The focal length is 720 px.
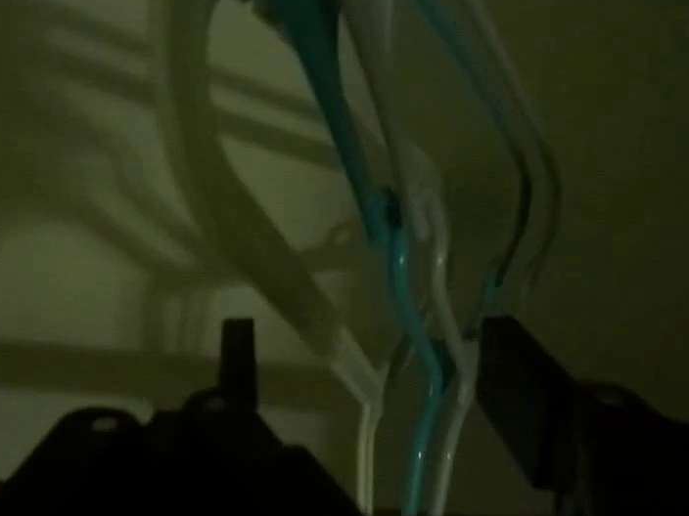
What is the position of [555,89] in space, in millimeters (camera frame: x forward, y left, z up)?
(597, -163, 133)

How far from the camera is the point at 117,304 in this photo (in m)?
0.53

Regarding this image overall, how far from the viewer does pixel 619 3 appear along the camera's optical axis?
0.61 meters

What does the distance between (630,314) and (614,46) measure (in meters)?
0.21

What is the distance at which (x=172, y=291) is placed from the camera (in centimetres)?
53.9

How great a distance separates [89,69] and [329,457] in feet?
1.15

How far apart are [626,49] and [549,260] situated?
0.586 ft

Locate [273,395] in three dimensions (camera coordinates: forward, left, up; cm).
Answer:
(54.9, 5.5, -10.6)

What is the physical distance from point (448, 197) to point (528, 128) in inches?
3.18

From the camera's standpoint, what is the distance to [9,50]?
50.9cm

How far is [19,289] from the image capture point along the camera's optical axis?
20.37 inches

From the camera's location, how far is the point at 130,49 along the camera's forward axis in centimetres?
52.9

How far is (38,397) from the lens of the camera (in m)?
0.52

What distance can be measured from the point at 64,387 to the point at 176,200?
16.8 centimetres

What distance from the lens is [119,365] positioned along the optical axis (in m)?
0.53

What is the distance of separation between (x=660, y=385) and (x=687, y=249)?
111mm

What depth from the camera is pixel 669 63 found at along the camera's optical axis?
617mm

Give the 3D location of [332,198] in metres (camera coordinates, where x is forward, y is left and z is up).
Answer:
(0.556, 0.010, 0.045)
